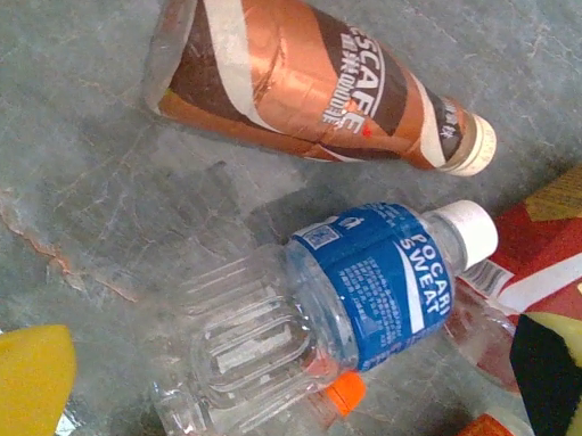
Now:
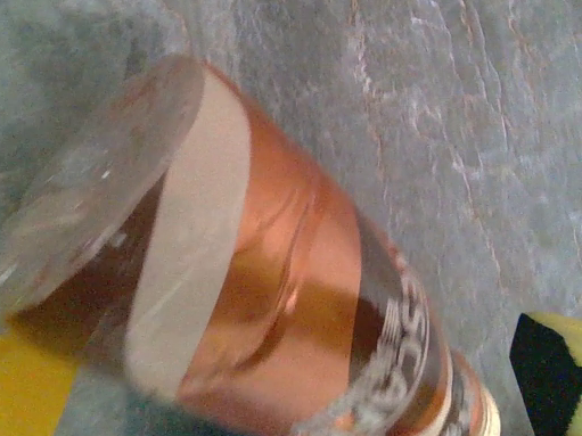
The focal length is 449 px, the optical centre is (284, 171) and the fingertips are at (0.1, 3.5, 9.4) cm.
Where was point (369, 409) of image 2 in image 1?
[360, 93]
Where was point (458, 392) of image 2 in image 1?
[438, 104]
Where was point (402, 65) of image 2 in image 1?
out of view
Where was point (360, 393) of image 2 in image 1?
[349, 84]
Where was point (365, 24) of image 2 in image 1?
out of view
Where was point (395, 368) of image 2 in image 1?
[362, 65]
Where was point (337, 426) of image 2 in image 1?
[349, 110]
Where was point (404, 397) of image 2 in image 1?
[379, 82]
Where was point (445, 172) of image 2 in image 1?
out of view
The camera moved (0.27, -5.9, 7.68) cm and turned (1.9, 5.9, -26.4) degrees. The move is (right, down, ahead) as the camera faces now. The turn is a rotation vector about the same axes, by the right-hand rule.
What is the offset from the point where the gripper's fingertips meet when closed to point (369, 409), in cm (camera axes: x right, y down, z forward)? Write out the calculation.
Match in image 1: (360, 93)
Lens distortion: small
Without the rotation = (360, 93) rotated by (-1.9, -5.9, 26.4) degrees = (337, 140)
Disparity in y = 140 − 409 = -269 px
Pixels from centre = 140 − 171 = -31 px
Depth = (focal length × move down − pixels from centre × move ahead) ÷ disparity = (449 × (-5.9) − (-31) × 7.68) ÷ (-269) = (-2649.1 − (-238.08)) ÷ (-269) = -2411.02 ÷ (-269) = 9.0 cm
Right of the camera = (x − centre x) × depth ÷ focal length = (369 − 284) × 9.0 ÷ 449 = 1.7 cm
Down from the camera = (y − centre y) × depth ÷ focal length = (409 − 171) × 9.0 ÷ 449 = 4.8 cm
Offset = (right, down, depth) − fingertips = (1.7, 4.8, 9.0) − (0.1, 3.5, 9.4) = (1.6, 1.3, -0.4) cm
Between the fingers? maybe
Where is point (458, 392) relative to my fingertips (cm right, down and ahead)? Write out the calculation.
Match in image 1: (438, 104)
Lens distortion: small
Without the rotation = (438, 104) rotated by (-1.9, -5.9, 26.4) degrees = (399, 183)
Disparity in y = 183 − 392 = -209 px
Pixels from centre = 183 − 171 = 12 px
Depth = (focal length × move down − pixels from centre × move ahead) ÷ disparity = (449 × (-5.9) − 12 × 7.68) ÷ (-209) = (-2649.1 − 92.16) ÷ (-209) = -2741.26 ÷ (-209) = 13.1 cm
Right of the camera = (x − centre x) × depth ÷ focal length = (458 − 284) × 13.1 ÷ 449 = 5.1 cm
Down from the camera = (y − centre y) × depth ÷ focal length = (392 − 171) × 13.1 ÷ 449 = 6.4 cm
Offset = (right, down, depth) − fingertips = (5.1, 6.4, 13.1) − (0.1, 3.5, 9.4) = (5.0, 2.9, 3.7) cm
Between the fingers? no
